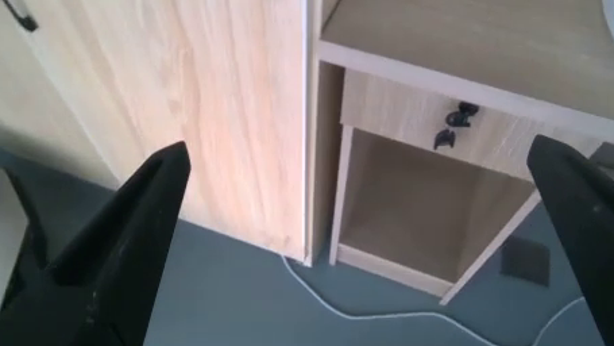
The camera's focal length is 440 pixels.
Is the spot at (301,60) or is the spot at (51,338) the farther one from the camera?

spot at (301,60)

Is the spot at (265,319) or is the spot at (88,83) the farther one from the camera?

spot at (265,319)

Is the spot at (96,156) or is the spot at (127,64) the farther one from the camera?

spot at (96,156)

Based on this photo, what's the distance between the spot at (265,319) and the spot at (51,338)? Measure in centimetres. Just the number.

95.0

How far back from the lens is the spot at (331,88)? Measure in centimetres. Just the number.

55.2

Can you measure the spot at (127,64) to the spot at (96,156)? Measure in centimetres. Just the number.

35.0

